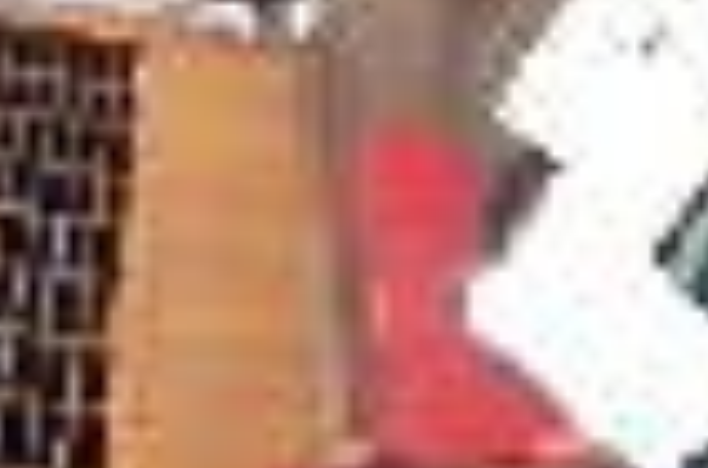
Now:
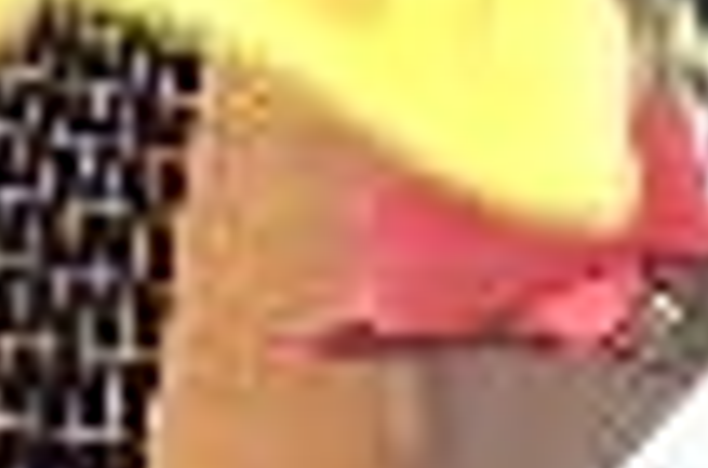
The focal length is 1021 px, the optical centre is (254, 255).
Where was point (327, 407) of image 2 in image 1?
out of view
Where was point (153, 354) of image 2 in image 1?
out of view
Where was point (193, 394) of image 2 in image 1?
out of view
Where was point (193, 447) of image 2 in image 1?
out of view
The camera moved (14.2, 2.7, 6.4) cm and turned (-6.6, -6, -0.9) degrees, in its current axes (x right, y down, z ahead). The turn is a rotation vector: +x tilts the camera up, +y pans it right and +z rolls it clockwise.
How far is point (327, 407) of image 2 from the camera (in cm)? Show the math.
Match in image 1: out of view, so can't triangulate
Depth by eye ≈ 323.0 cm
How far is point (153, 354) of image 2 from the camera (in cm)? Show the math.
Match in image 1: out of view, so can't triangulate
Depth by eye ≈ 323.4 cm
